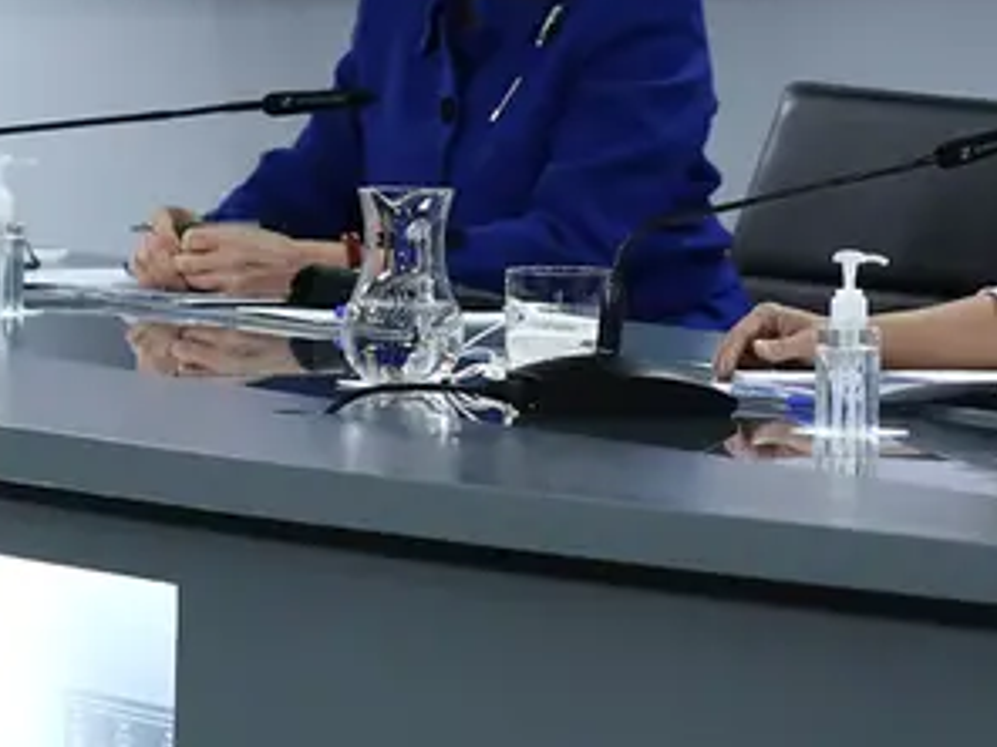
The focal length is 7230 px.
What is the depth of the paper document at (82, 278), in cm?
690.3
